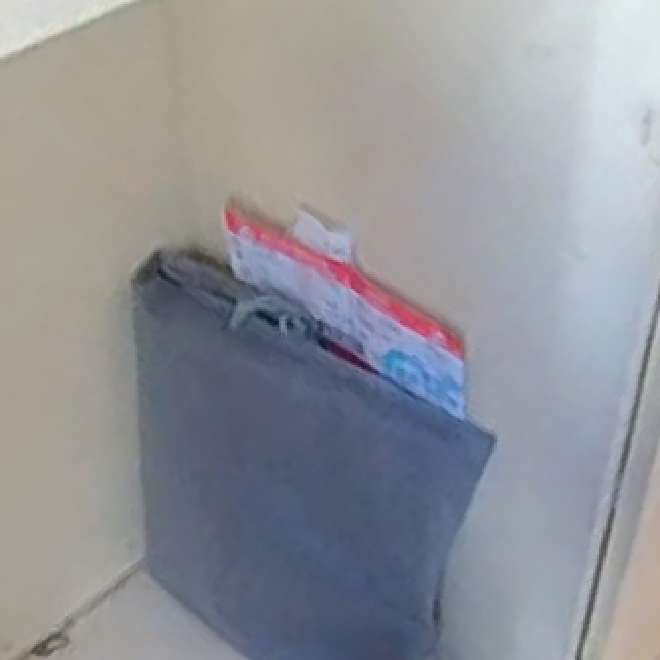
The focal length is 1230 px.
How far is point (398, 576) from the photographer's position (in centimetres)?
74.4

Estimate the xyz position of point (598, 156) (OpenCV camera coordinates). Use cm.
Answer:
(10.8, -7.0, 49.7)

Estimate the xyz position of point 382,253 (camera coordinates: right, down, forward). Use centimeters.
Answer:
(2.7, -3.9, 64.1)

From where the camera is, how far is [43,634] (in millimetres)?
864

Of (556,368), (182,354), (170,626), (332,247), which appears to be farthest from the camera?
(170,626)

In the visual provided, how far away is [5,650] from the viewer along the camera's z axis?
0.851 m

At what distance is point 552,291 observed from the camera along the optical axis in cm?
56.7

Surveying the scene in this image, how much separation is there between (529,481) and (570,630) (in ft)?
0.371

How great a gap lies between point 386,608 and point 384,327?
0.649 feet

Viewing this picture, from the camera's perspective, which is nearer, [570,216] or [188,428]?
[570,216]

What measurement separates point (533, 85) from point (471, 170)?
0.217ft

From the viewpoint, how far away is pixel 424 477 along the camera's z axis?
69.3 centimetres

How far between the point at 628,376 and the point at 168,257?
0.299 metres

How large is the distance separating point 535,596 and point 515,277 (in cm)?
22.2

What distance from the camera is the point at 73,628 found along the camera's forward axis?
871 millimetres

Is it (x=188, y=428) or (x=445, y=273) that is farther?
(x=188, y=428)

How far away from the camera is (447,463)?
0.679 meters

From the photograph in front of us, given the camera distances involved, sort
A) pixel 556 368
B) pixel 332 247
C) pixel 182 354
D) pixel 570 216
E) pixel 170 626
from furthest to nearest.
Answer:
pixel 170 626
pixel 182 354
pixel 332 247
pixel 556 368
pixel 570 216

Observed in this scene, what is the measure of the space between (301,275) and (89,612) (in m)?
0.334

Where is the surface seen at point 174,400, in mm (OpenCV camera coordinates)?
(-94, 43, 759)

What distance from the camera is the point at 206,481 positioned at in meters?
0.775

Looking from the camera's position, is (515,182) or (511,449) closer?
(515,182)

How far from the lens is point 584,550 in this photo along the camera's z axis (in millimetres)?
666
